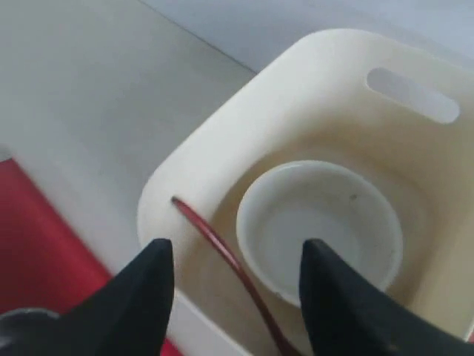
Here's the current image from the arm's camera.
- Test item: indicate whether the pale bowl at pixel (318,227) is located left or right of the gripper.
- Right.
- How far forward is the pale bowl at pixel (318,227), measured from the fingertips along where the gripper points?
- About 20 centimetres.
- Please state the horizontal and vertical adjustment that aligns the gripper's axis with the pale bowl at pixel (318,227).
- Right 8 centimetres; down 10 centimetres.
